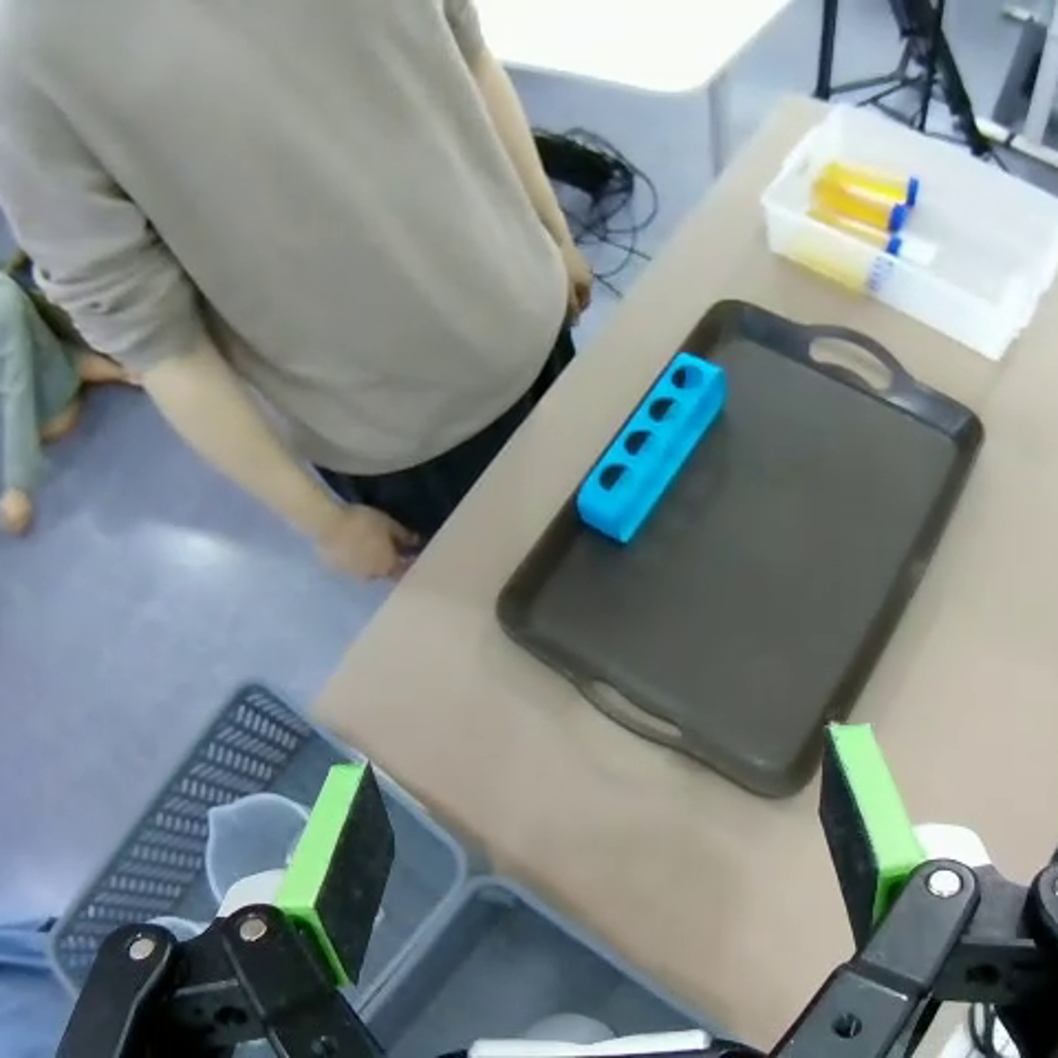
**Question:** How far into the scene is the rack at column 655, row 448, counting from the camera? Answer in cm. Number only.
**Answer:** 64.6

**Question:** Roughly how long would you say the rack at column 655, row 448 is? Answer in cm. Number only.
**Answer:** 17.9

